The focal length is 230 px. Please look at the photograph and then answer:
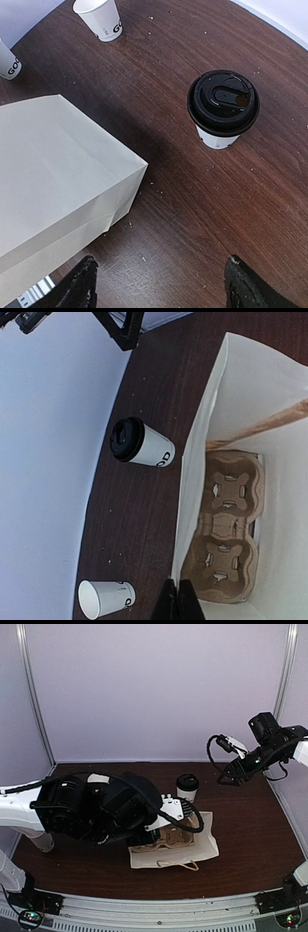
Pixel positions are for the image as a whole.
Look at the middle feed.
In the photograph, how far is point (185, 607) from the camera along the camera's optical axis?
67mm

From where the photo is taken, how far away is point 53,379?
612 mm

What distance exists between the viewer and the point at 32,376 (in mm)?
567

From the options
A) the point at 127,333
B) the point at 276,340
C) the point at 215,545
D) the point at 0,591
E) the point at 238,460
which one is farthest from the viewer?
the point at 0,591

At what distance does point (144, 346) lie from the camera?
690 millimetres

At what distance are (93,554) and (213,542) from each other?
1.484 ft

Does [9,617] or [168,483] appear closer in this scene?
[168,483]

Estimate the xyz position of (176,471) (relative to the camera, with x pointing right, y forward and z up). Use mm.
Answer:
(48, 463, -10)

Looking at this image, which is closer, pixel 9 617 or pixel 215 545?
pixel 215 545

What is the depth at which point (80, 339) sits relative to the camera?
0.64 m

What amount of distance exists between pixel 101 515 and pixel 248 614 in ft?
1.57

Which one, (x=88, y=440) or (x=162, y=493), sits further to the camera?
(x=88, y=440)

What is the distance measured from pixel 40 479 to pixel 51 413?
199mm

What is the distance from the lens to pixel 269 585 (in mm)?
253

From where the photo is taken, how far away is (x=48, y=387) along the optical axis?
605mm

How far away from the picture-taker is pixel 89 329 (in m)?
0.66

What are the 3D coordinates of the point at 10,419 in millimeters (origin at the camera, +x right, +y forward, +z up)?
(-407, 543, 132)

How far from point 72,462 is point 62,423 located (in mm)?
126

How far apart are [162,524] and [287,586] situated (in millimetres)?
276

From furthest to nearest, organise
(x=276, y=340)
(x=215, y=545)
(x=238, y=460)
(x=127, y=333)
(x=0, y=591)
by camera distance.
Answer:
1. (x=0, y=591)
2. (x=276, y=340)
3. (x=238, y=460)
4. (x=215, y=545)
5. (x=127, y=333)

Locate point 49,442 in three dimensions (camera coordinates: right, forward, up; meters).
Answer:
(-0.315, 0.631, 0.072)

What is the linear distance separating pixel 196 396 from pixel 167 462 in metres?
0.16

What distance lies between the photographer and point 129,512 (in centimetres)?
54.1
